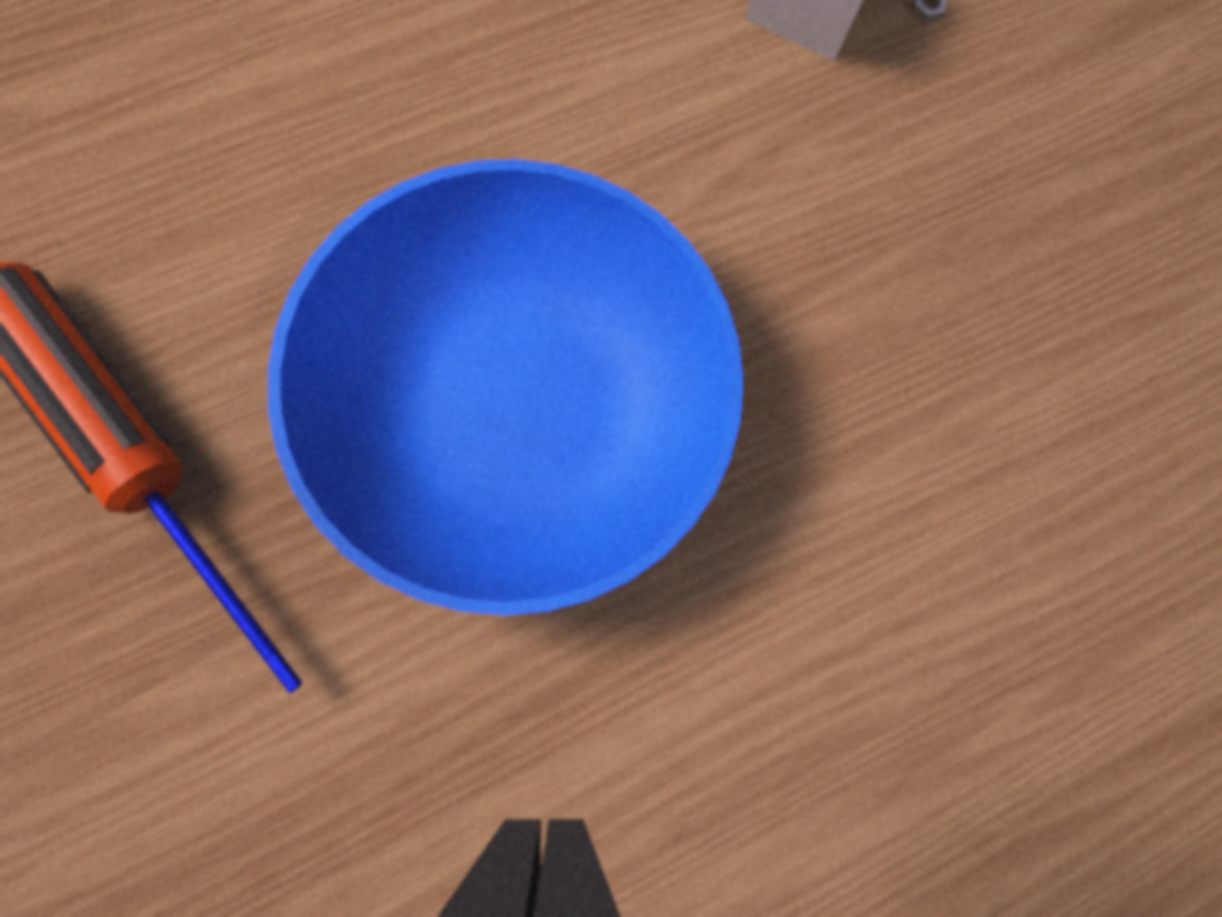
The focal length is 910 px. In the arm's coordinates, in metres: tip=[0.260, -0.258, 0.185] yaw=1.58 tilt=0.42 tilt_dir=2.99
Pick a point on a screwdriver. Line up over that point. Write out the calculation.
Screwdriver: at (102, 428)
Where the gripper would land: (553, 734)
Offset right in the image ≈ -0.113 m
Offset up in the image ≈ 0.075 m
Image right, in the arm's axes = (cos(yaw), sin(yaw)) = (cos(1.58), sin(1.58)) = (-0.009, 1.000)
Image up, in the arm's axes = (-sin(yaw), cos(yaw)) = (-1.000, -0.009)
Move = offset right · image right + offset up · image up = -0.113 · (-0.009, 1.000) + 0.075 · (-1.000, -0.009) = (-0.074, -0.114) m
Goal = tip + move = (0.260, -0.258) + (-0.074, -0.114) = (0.186, -0.372) m
Length of the move = √((-0.074)² + (-0.114)²) = 0.136 m
Lined up before the move (within 0.02 m)? 0.136 ≥ 0.02, so no
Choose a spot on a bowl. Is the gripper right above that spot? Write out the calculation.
Bowl: at (504, 387)
Where the gripper would land: (553, 734)
Offset right in the image ≈ -0.015 m
Offset up in the image ≈ 0.093 m
Image right, in the arm's axes = (cos(yaw), sin(yaw)) = (cos(1.58), sin(1.58)) = (-0.009, 1.000)
Image up, in the arm's axes = (-sin(yaw), cos(yaw)) = (-1.000, -0.009)
Move = offset right · image right + offset up · image up = -0.015 · (-0.009, 1.000) + 0.093 · (-1.000, -0.009) = (-0.093, -0.016) m
Goal = tip + move = (0.260, -0.258) + (-0.093, -0.016) = (0.167, -0.274) m
Length of the move = √((-0.093)² + (-0.016)²) = 0.094 m
Lined up (within 0.02 m)? 0.094 ≥ 0.02, so no
